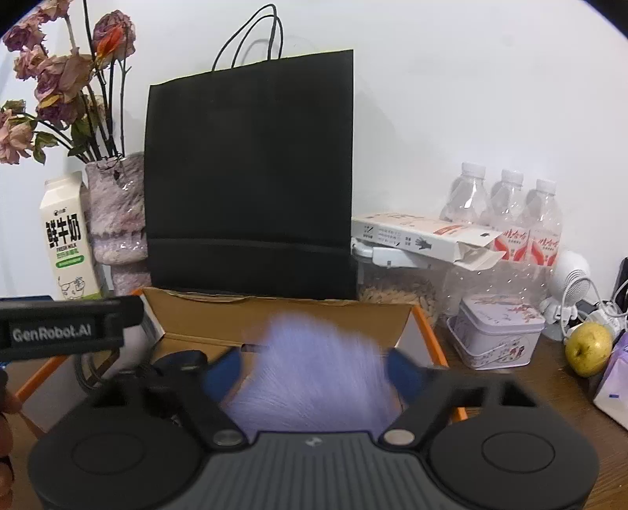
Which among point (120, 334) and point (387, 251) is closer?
point (120, 334)

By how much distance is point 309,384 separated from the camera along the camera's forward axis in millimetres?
110

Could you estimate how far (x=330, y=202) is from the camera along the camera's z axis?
0.269m

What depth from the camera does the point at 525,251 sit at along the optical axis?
31.5 cm

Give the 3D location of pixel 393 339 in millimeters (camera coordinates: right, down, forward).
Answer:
(87, 61, 310)

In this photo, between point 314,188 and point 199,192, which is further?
point 199,192

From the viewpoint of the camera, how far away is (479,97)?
29.0 cm

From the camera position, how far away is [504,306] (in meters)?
0.301

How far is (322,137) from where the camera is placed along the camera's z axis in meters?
0.247

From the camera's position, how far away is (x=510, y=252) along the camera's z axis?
1.045 feet

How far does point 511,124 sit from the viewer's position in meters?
0.294

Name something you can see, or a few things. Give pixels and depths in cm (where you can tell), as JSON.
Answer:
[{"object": "white carton", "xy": [424, 235], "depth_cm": 25.5}, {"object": "pear", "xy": [589, 348]}, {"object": "lilac tin", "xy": [494, 336], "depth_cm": 27.1}]

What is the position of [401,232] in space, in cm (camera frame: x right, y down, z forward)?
(8.4, -5.0, 27.3)

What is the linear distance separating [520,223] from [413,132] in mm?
192

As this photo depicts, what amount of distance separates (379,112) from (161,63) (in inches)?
14.22

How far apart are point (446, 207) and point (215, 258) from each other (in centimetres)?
30.3

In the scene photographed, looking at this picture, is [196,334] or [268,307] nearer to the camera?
[268,307]
